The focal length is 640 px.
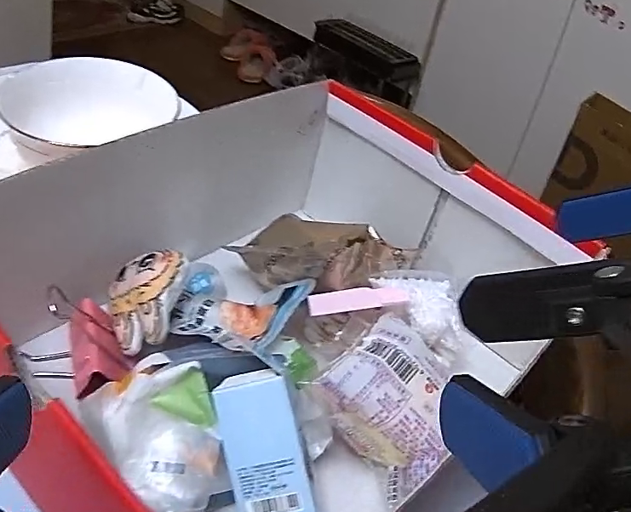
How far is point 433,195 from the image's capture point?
391 millimetres

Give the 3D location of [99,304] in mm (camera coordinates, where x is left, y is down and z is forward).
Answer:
(124, 29, 354)

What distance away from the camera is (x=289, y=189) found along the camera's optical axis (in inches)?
17.56

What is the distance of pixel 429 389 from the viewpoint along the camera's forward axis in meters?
0.293

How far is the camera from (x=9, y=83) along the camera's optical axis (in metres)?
0.360

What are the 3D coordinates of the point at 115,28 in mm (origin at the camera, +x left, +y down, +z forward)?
(851, -988, 2542)

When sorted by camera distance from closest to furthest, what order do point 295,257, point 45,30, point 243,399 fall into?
point 243,399, point 295,257, point 45,30

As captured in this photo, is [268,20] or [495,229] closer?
[495,229]

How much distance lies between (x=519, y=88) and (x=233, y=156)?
165.6 centimetres

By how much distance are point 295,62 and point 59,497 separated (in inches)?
89.22

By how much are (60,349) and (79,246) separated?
60 mm

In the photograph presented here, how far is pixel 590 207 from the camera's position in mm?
213

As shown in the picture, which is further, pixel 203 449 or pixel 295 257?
pixel 295 257

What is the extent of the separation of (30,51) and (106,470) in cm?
130.9

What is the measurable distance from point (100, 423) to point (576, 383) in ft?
0.947

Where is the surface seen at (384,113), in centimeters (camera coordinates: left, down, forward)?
(-4.4, -8.9, 39.3)

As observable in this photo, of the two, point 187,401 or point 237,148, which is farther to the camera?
point 237,148

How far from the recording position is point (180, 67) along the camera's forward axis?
7.721 ft

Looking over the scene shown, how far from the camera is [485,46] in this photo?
1848mm

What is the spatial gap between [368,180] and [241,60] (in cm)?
213.4

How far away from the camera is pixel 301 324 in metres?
0.331

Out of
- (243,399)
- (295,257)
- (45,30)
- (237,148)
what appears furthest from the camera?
(45,30)

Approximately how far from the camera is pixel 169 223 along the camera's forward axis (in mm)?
366
